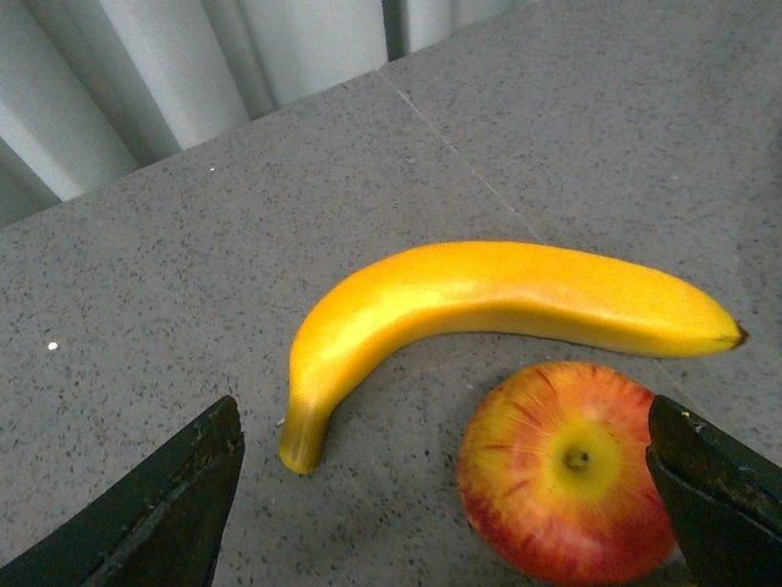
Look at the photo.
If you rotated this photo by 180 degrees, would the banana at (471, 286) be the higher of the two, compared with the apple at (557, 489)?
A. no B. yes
A
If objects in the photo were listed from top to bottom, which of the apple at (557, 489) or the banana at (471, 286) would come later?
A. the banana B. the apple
B
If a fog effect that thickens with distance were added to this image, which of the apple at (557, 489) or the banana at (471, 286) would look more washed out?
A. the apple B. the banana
B
